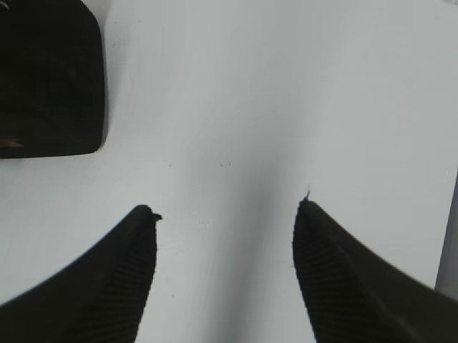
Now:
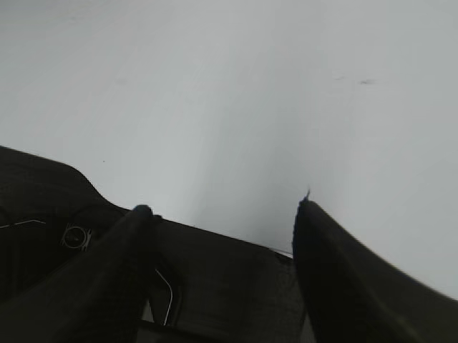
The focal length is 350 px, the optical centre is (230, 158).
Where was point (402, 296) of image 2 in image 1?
on the gripper
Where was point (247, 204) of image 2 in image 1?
out of view
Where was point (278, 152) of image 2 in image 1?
[212, 333]
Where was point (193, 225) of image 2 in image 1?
out of view
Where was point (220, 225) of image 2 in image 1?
out of view
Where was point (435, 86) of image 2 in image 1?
hidden
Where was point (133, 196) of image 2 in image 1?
out of view
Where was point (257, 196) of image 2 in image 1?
out of view
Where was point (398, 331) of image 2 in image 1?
on the gripper
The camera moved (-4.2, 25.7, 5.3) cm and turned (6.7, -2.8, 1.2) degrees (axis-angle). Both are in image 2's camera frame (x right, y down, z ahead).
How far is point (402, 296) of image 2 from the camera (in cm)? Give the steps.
In image 1: it moves with the camera, so can't triangulate
Estimated depth: about 6.9 cm
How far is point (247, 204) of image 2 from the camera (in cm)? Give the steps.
In image 1: out of view, so can't triangulate
Estimated depth: about 32.1 cm
